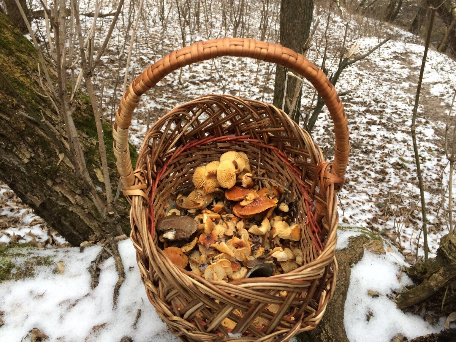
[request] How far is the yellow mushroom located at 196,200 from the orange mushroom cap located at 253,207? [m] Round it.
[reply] 0.10
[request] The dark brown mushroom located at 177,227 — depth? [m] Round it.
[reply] 0.49
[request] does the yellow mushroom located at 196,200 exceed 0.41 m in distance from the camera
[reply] Yes.
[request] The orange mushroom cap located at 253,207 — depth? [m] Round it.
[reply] 0.53
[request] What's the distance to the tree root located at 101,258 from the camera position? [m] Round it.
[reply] 0.56
